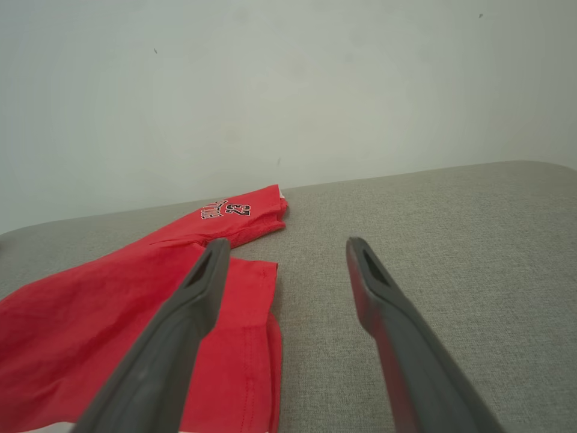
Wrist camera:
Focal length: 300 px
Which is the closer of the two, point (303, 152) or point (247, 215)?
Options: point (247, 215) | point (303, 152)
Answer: point (247, 215)
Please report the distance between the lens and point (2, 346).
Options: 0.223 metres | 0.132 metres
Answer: 0.223 metres
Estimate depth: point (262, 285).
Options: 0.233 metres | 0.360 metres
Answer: 0.233 metres
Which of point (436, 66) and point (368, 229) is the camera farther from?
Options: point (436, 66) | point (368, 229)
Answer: point (436, 66)
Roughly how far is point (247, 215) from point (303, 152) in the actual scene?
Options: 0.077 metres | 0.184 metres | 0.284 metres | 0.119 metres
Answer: 0.284 metres
